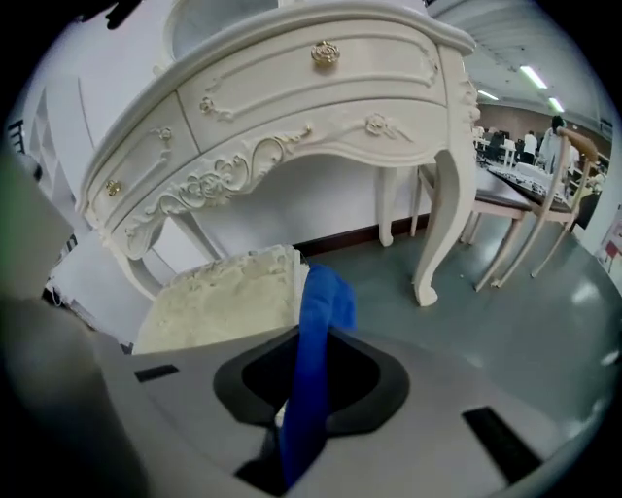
### Give the depth of the point at column 402, row 158 relative to the camera. [cm] Round it.
17

### Can you tell how far the blue cloth at column 317, row 321 is from the camera? [cm] Round it.
10

### Find the depth of the point at column 313, row 240. [cm] Round it.
80

### Hey, which is nearer the camera, the point at column 285, row 263 or the point at column 438, row 273?
point at column 285, row 263

